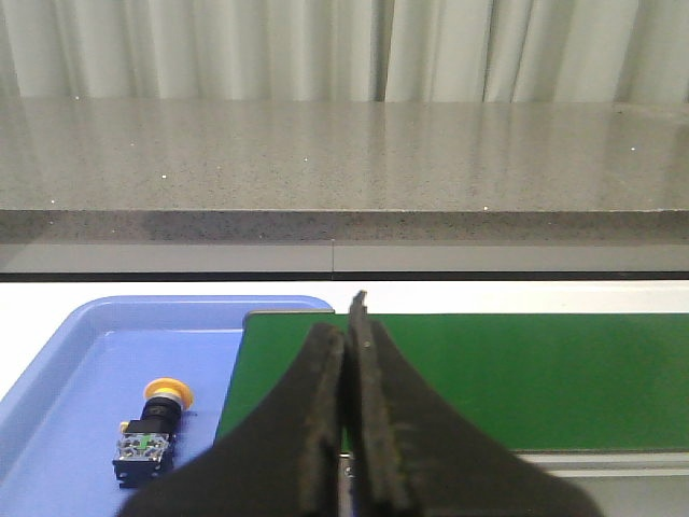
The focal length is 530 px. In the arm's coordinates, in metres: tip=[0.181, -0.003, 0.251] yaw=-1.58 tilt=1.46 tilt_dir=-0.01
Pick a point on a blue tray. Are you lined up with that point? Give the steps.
Blue tray: pixel (62, 411)
Going straight down, the gripper lands: below the image
Offset right in the image ~ -0.218 m
Offset up in the image ~ 0.240 m
Image right, in the arm's axes = (cos(yaw), sin(yaw)) = (cos(-1.58), sin(-1.58)) = (-0.009, -1.000)
Image up, in the arm's axes = (-sin(yaw), cos(yaw)) = (1.000, -0.009)
Move = offset right * image right + offset up * image up = -0.218 * (-0.009, -1.000) + 0.240 * (1.000, -0.009) = (0.242, 0.216) m
New position = tip + move = (0.181, -0.003) + (0.242, 0.216) = (0.423, 0.213) m
Length of the move = sqrt(0.242**2 + 0.216**2) = 0.324 m
Lined up (within 0.02 m)? 0.324 >= 0.02, so no
